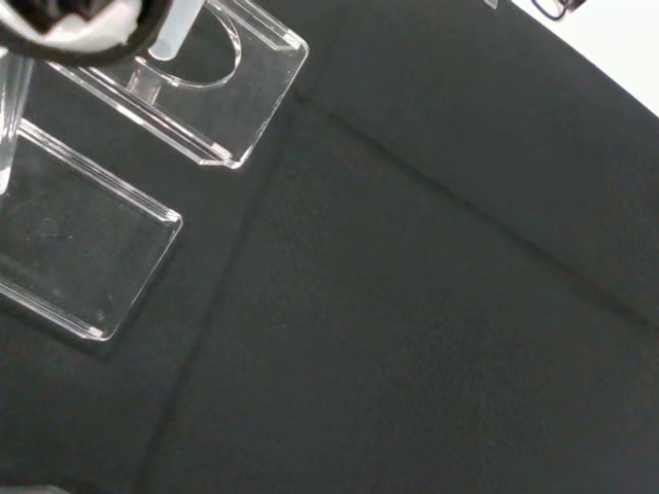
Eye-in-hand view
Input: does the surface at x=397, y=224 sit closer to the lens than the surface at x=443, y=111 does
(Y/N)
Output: Y
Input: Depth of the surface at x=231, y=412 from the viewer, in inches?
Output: Roughly 14.9 in
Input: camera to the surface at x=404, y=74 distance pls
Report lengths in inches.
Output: Roughly 23.6 in
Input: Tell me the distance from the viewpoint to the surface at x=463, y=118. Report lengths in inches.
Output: Roughly 24.6 in
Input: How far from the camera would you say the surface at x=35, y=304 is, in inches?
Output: Roughly 13.6 in
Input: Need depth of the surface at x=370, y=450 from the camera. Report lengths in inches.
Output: Roughly 16.5 in
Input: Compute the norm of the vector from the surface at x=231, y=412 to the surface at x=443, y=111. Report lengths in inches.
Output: Roughly 14.5 in
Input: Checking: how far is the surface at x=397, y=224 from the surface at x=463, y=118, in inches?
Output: Roughly 6.7 in
